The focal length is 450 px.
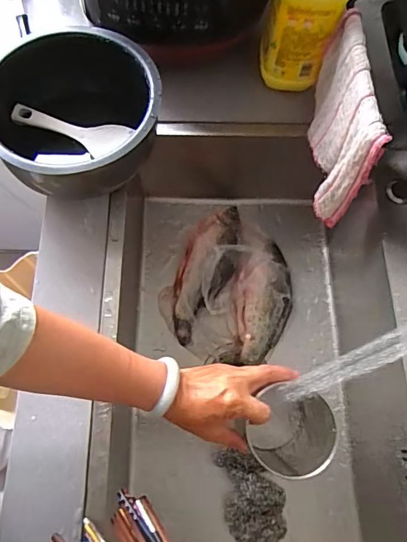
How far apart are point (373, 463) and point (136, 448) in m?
0.350

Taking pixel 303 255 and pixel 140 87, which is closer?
pixel 140 87

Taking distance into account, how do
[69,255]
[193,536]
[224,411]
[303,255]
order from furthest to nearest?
1. [303,255]
2. [193,536]
3. [69,255]
4. [224,411]

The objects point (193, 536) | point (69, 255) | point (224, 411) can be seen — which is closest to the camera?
point (224, 411)

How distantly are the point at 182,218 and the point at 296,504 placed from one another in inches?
19.75

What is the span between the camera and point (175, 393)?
1.561 feet

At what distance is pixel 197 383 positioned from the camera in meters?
0.494

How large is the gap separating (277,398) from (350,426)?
5.99 inches

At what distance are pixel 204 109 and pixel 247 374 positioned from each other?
42.1 cm

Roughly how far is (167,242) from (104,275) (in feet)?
0.788

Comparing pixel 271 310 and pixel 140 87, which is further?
pixel 271 310

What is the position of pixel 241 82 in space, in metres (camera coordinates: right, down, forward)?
(0.056, -0.299, 0.709)

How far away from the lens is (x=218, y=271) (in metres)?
0.774

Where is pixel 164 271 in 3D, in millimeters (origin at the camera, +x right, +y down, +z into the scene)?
(-73, 0, 797)

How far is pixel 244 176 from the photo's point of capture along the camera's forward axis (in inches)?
33.54

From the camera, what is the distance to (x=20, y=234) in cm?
121.1

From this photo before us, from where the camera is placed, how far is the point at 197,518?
68.5cm

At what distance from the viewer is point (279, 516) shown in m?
0.663

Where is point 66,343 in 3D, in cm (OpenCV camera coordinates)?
(-12.8, 6.7, 40.5)

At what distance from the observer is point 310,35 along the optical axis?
1.995 feet

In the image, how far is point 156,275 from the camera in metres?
0.794

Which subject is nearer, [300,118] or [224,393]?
[224,393]

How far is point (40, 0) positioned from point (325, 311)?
846 mm
